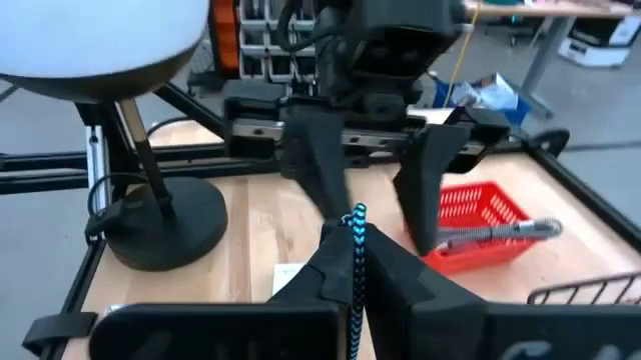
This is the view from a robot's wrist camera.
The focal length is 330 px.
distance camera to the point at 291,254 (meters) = 0.420
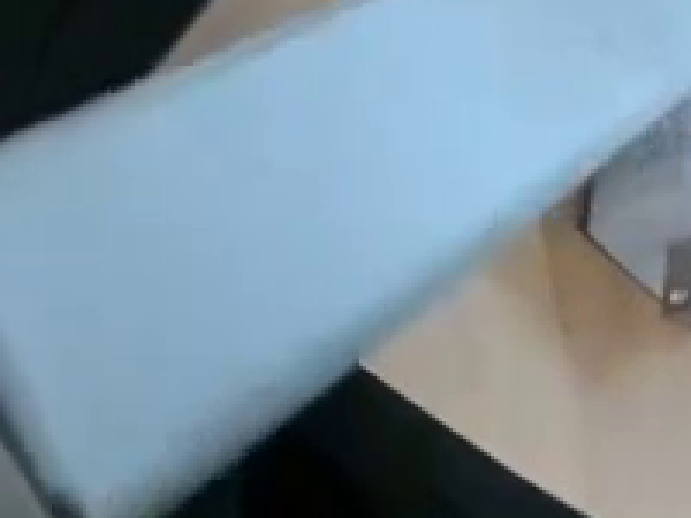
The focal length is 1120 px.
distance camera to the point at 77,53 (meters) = 0.094
